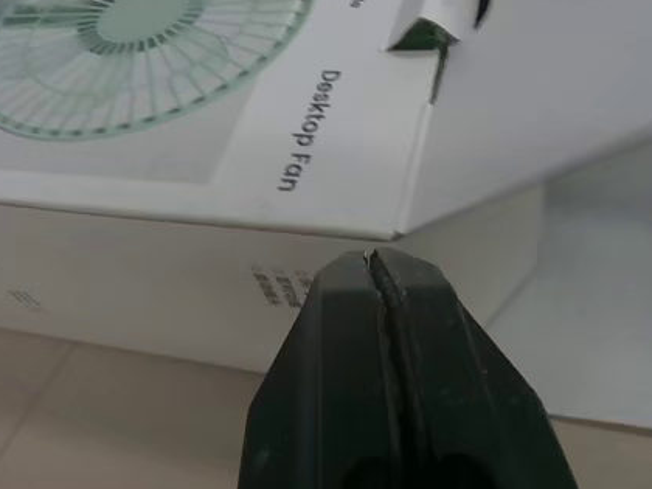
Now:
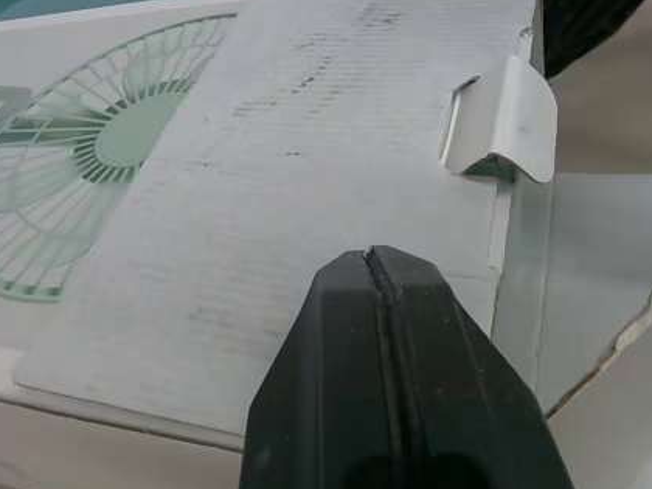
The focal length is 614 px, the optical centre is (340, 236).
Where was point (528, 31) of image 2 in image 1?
out of view
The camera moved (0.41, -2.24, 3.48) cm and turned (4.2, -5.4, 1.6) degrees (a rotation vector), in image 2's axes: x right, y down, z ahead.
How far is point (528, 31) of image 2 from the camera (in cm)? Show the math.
In image 1: out of view, so can't triangulate
Estimated depth ≈ 13.9 cm
